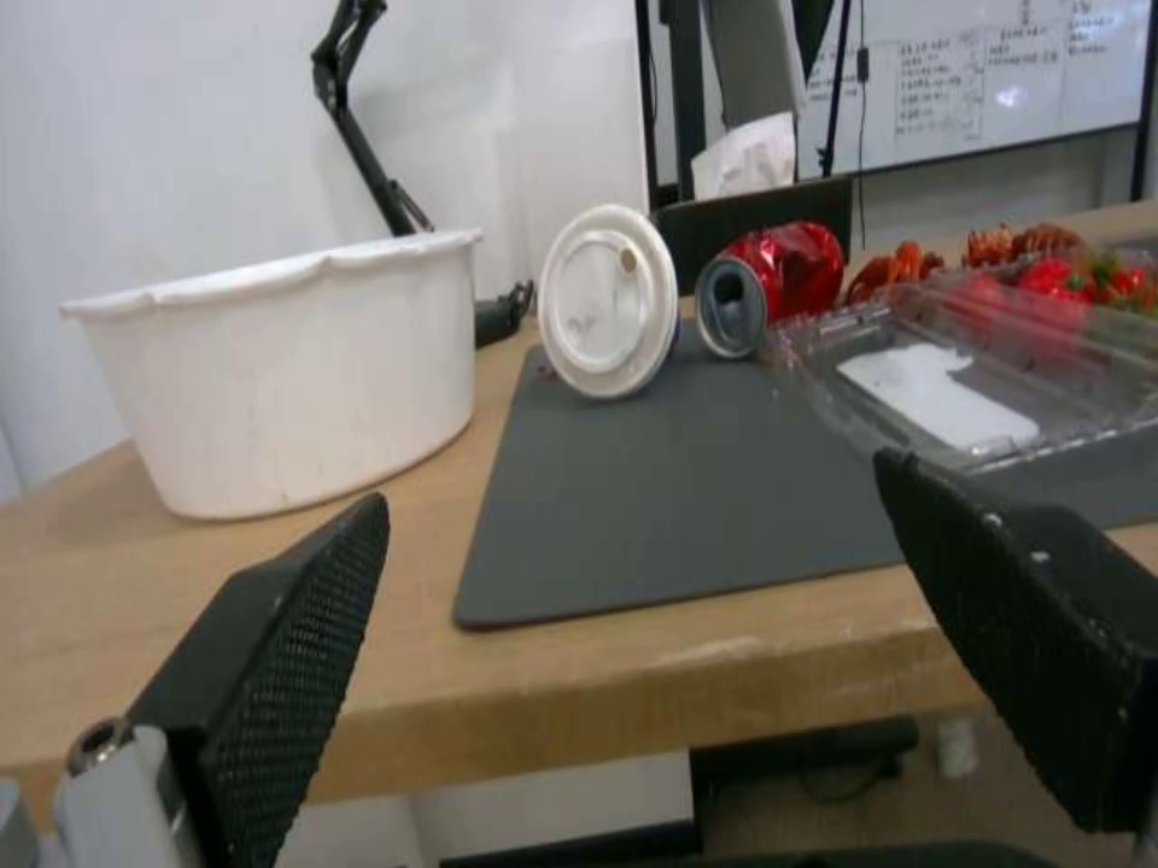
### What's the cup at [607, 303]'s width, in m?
0.089 m

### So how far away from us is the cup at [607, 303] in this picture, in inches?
14.1 in

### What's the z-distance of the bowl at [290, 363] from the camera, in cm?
27.9 cm

